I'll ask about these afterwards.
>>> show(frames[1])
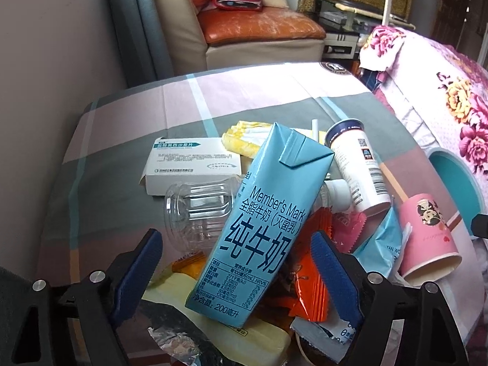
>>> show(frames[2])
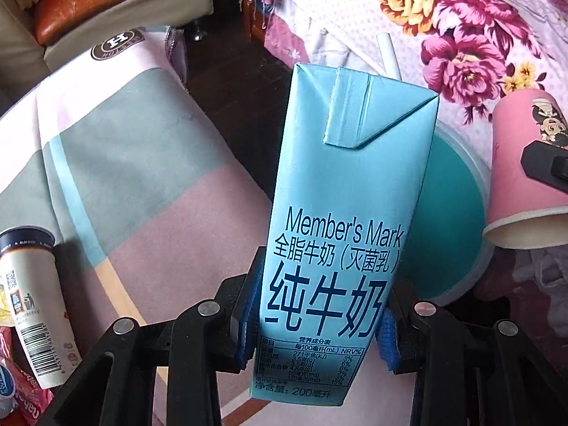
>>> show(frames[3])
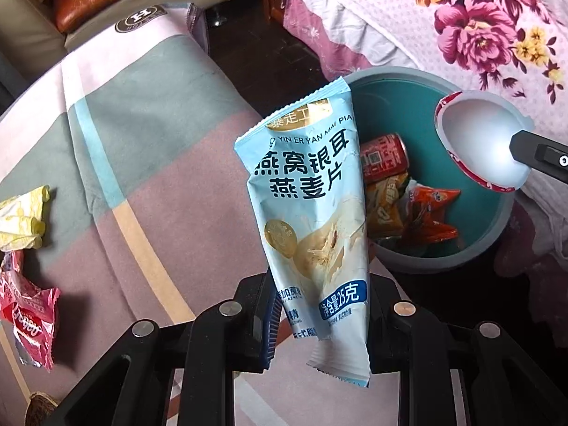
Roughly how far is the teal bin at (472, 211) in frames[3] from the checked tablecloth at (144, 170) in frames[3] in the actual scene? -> Close to 36.4 cm.
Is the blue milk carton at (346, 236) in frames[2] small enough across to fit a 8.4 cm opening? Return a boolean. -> true
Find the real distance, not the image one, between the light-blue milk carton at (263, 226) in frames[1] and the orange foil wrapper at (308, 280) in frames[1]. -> roughly 4.3 cm
